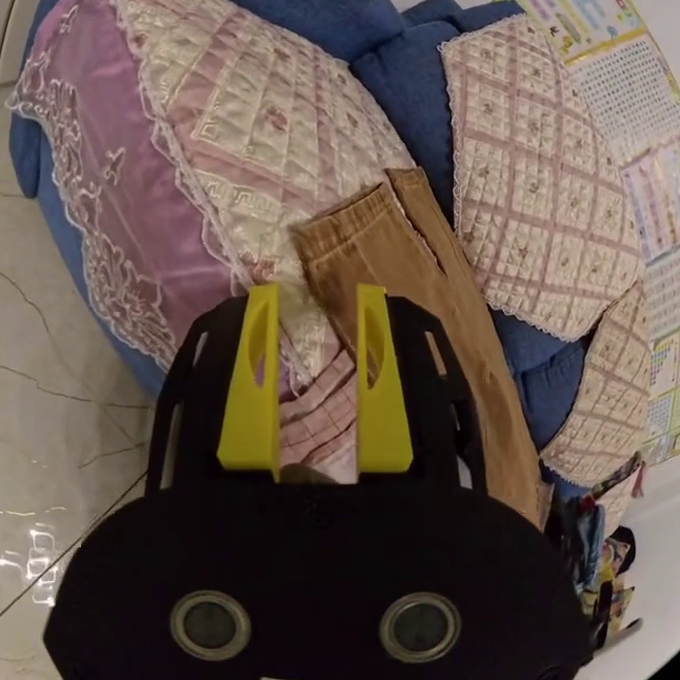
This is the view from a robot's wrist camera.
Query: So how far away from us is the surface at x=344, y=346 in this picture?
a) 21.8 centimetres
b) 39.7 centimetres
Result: b
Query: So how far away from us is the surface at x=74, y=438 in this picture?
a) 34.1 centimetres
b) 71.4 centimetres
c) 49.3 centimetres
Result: b
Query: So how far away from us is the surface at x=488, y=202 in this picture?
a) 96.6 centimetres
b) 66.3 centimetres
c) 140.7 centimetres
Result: a
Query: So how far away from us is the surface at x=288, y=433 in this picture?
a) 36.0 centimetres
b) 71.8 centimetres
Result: a
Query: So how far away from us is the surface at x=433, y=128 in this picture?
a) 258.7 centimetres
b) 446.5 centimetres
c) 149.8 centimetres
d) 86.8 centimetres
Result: d
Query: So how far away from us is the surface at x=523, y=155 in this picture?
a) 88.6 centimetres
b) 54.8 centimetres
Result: a
